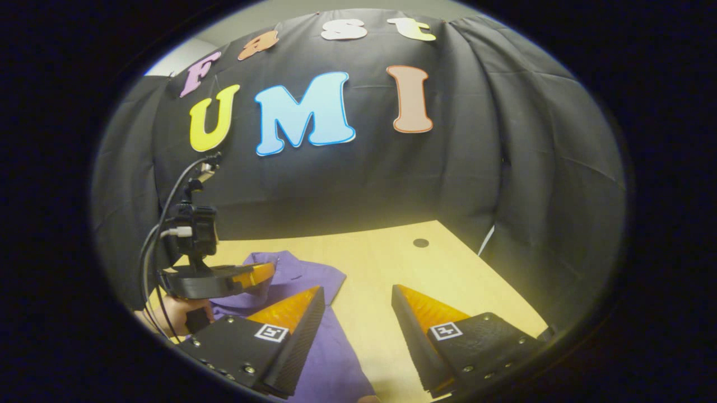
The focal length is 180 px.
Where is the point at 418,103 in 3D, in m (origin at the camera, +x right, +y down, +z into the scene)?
(0.198, -0.394, 0.488)

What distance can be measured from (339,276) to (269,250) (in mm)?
306

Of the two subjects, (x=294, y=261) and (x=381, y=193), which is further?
(x=381, y=193)

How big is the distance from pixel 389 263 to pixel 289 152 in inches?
19.63

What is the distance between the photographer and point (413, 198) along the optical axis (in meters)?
0.638

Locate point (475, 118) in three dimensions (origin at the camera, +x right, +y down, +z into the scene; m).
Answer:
(0.415, -0.359, 0.473)

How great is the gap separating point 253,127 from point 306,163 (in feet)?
0.896

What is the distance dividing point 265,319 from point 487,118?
2.573 feet

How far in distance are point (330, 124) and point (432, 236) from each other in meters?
0.535

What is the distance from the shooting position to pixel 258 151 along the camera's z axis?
0.537 metres

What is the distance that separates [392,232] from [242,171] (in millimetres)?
616

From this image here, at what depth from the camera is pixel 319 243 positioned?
59.4 cm

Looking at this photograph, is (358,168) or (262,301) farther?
(358,168)

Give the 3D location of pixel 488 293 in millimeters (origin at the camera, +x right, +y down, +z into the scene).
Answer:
(298, 230, 289)

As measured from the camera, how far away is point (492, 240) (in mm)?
597

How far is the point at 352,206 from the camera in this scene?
2.052 feet

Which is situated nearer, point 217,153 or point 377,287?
point 377,287

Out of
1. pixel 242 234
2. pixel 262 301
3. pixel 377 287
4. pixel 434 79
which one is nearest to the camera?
pixel 262 301

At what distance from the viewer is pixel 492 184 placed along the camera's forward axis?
1.788ft

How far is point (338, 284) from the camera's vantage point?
38.0cm

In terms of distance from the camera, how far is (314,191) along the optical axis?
23.32 inches

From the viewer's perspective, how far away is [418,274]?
40.4 cm

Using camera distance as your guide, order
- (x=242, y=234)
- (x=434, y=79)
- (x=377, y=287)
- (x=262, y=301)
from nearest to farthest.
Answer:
1. (x=262, y=301)
2. (x=377, y=287)
3. (x=434, y=79)
4. (x=242, y=234)
